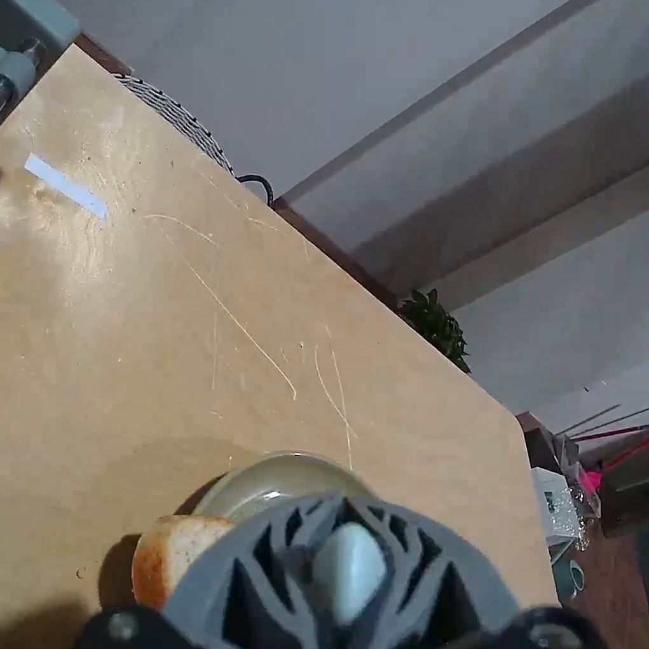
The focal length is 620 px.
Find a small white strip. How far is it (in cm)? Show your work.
Position in the image: (35, 163)
Edges: (27, 160), (108, 213)
Size in pixels = sqrt((108 - 27)**2 + (213 - 160)**2) = 97 px
Actual size ~ 4.4 cm
Distance from the camera = focal length * actual size / size in pixels = 620 * 4.4 / 97 = 28.1 cm
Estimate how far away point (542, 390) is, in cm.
268.9
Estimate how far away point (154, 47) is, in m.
1.621
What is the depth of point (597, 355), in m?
2.499
